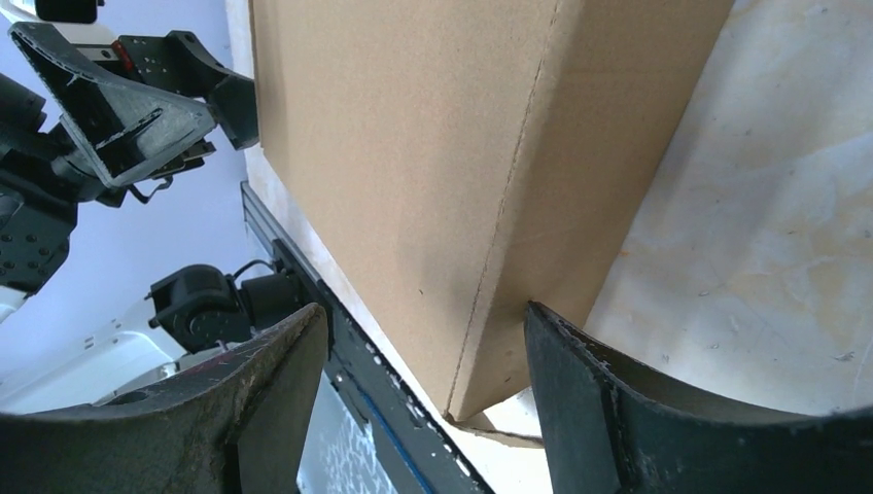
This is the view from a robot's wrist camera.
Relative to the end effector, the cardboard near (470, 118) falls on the right.
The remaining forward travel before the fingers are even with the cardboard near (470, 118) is 1.1 inches.
